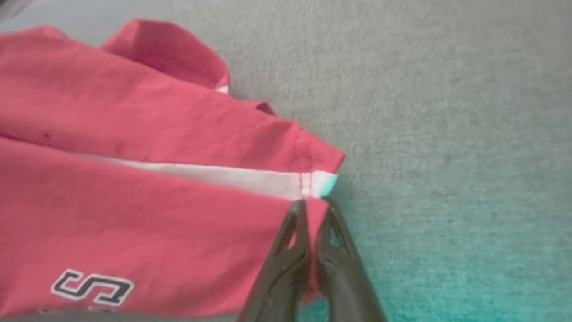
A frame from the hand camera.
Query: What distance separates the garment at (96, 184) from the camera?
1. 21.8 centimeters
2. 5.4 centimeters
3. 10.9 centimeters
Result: 3.
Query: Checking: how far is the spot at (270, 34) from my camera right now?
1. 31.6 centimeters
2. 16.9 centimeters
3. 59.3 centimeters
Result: 2.
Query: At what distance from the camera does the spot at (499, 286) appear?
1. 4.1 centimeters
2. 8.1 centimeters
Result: 2.
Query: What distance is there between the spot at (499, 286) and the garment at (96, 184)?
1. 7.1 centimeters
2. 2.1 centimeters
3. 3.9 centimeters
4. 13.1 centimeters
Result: 4.
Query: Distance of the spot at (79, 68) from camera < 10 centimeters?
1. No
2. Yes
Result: 1.
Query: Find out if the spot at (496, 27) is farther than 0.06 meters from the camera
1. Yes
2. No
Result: 1.
